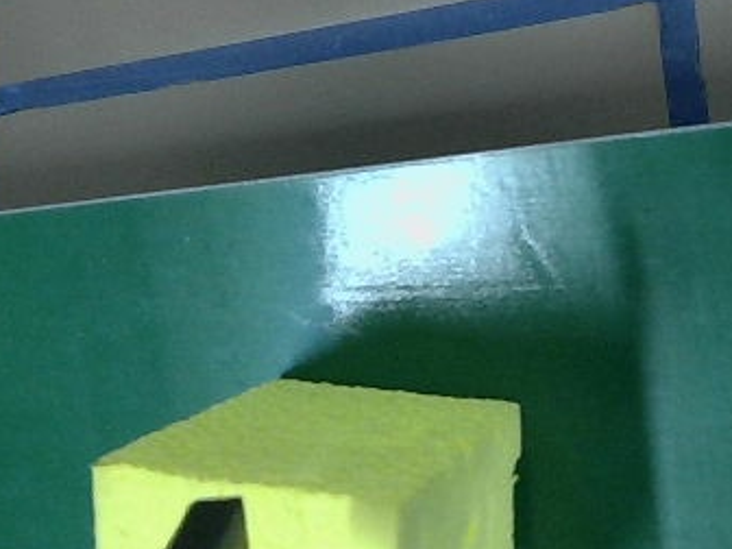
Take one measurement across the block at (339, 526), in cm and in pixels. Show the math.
Actual size ~ 7.9 cm
Edges: (94, 526), (513, 526)
Apparent size = 513 - 94 = 419 px
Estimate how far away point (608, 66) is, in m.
0.270
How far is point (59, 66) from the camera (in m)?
0.337
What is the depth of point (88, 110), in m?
0.333
